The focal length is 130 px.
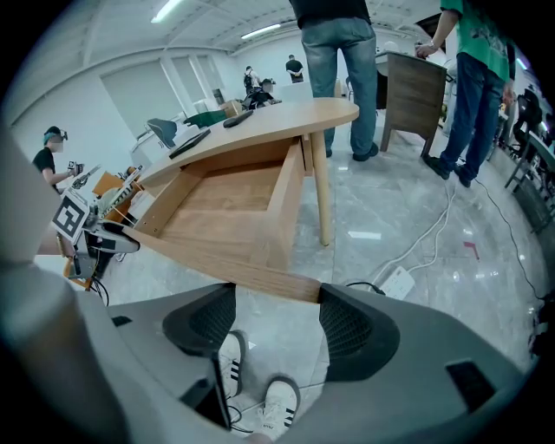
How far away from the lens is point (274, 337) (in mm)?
356

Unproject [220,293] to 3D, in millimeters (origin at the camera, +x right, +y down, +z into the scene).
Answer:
(-35, 46, 73)

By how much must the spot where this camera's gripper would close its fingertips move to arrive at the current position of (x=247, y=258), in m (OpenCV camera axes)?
(-0.026, -0.009, 0.039)

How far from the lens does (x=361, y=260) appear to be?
1.423ft

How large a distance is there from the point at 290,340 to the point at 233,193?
47.5 centimetres

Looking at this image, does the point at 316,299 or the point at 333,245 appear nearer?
the point at 316,299

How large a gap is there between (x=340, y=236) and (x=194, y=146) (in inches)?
24.45

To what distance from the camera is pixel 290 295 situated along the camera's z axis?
75mm

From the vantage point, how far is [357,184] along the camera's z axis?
2.173ft

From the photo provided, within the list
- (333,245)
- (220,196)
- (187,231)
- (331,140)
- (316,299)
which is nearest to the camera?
(316,299)

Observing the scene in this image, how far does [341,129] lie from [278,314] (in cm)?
171.8

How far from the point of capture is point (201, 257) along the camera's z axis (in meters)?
0.09

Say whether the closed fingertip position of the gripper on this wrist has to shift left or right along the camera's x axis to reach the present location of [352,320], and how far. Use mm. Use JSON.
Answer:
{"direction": "right", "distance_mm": 45}

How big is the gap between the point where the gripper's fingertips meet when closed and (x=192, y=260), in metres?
0.07

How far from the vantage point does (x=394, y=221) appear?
47.8cm

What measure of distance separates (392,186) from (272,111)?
2.420 ft

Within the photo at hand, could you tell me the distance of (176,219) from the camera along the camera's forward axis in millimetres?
223

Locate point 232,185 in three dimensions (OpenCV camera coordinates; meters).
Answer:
(-0.083, -0.069, 0.240)

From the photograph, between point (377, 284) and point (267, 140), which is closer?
point (267, 140)

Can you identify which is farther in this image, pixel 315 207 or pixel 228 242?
pixel 315 207

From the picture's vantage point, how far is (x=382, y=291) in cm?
31.6

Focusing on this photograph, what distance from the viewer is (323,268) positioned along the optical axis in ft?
1.50

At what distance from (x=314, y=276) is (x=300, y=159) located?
0.40 meters

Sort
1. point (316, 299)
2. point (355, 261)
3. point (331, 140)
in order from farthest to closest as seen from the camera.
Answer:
point (331, 140) → point (355, 261) → point (316, 299)

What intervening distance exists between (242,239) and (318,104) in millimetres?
405

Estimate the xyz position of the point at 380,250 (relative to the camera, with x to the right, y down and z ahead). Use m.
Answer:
(0.412, 0.116, 0.431)

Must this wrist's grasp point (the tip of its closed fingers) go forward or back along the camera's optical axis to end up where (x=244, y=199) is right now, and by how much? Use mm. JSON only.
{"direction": "forward", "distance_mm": 98}
